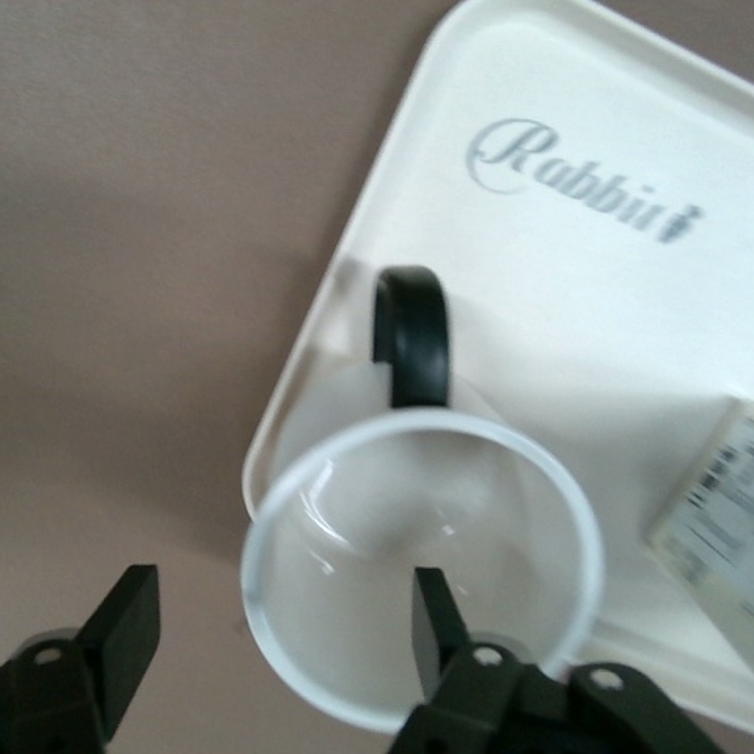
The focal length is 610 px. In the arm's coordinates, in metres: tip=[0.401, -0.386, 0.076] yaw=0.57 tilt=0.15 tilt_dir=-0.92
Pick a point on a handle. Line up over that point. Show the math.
Handle: at (409, 310)
Going straight down, the gripper lands at: (286, 589)
Offset right in the picture ~ 0.035 m
Offset up in the picture ~ 0.080 m
Picture right, in the arm's axes = (cos(yaw), sin(yaw)) = (cos(0.57), sin(0.57)) = (0.842, 0.540)
Picture up, in the arm's axes = (-sin(yaw), cos(yaw)) = (-0.540, 0.842)
Move = offset right * picture right + offset up * picture up = 0.035 * (0.842, 0.540) + 0.080 * (-0.540, 0.842) = (-0.014, 0.086) m
New position = tip + move = (0.401, -0.386) + (-0.014, 0.086) = (0.387, -0.300) m
Distance to move = sqrt((-0.014)**2 + 0.086**2) = 0.087 m
Lined up before the move (within 0.02 m)? 0.087 >= 0.02, so no
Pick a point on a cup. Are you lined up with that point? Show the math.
Cup: at (402, 475)
Going straight down, the gripper lands at: (286, 589)
Offset right in the picture ~ 0.043 m
Offset up in the picture ~ 0.006 m
Picture right, in the arm's axes = (cos(yaw), sin(yaw)) = (cos(0.57), sin(0.57)) = (0.842, 0.540)
Picture up, in the arm's axes = (-sin(yaw), cos(yaw)) = (-0.540, 0.842)
Move = offset right * picture right + offset up * picture up = 0.043 * (0.842, 0.540) + 0.006 * (-0.540, 0.842) = (0.033, 0.028) m
New position = tip + move = (0.401, -0.386) + (0.033, 0.028) = (0.434, -0.358) m
Distance to move = sqrt(0.033**2 + 0.028**2) = 0.043 m
Lined up (within 0.02 m)? 0.043 >= 0.02, so no
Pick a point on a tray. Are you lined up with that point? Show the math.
Tray: at (608, 200)
Going straight down, the gripper lands at: (286, 589)
Offset right in the picture ~ 0.116 m
Offset up in the picture ~ 0.111 m
Picture right, in the arm's axes = (cos(yaw), sin(yaw)) = (cos(0.57), sin(0.57)) = (0.842, 0.540)
Picture up, in the arm's axes = (-sin(yaw), cos(yaw)) = (-0.540, 0.842)
Move = offset right * picture right + offset up * picture up = 0.116 * (0.842, 0.540) + 0.111 * (-0.540, 0.842) = (0.038, 0.156) m
New position = tip + move = (0.401, -0.386) + (0.038, 0.156) = (0.439, -0.230) m
Distance to move = sqrt(0.038**2 + 0.156**2) = 0.161 m
Lined up (within 0.02 m)? 0.161 >= 0.02, so no
